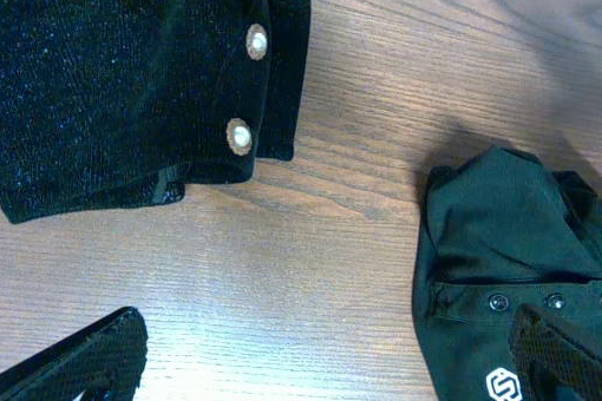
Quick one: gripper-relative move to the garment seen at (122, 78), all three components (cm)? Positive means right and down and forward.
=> (-13.1, -2.7, 18.7)
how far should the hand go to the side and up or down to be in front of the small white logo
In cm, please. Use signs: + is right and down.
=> (13.9, 18.8)
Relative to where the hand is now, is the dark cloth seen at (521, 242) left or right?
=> right
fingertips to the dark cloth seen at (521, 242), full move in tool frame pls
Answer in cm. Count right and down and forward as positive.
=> (15.4, 9.3, 17.4)
